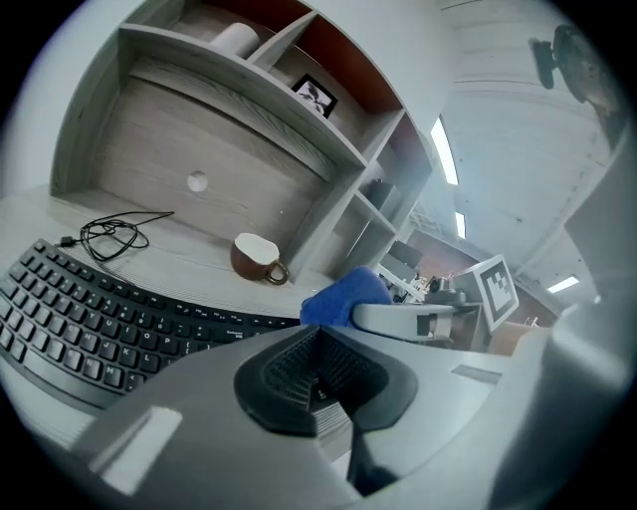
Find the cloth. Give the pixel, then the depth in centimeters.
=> <343, 297>, 15.8 centimeters
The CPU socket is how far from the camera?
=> I don't see a CPU socket.
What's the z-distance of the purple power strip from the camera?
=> I can't answer that: there isn't a purple power strip in the photo.
